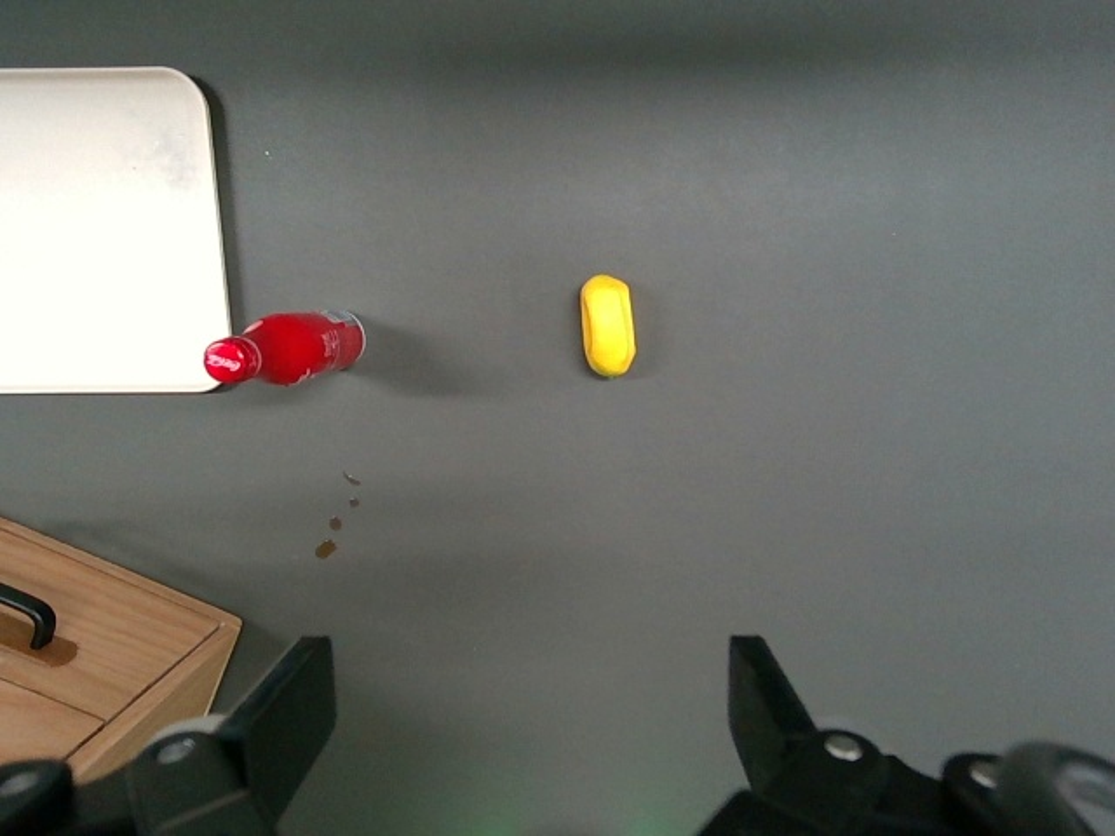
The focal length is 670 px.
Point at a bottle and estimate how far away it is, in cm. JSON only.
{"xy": [284, 349], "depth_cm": 45.2}
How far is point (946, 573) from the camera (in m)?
0.615
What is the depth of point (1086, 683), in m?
0.633
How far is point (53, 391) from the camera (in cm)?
59.8
